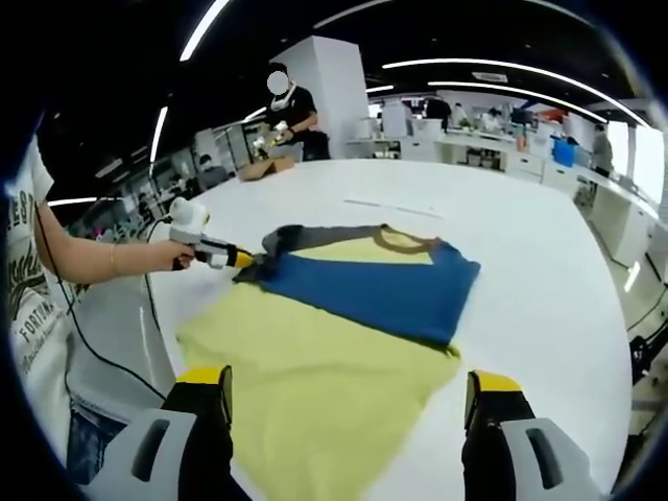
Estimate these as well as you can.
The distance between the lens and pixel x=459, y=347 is 21.8 centimeters.
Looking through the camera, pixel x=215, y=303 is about 34.3 centimeters away.
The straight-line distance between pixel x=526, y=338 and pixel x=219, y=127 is 648.4 centimeters.
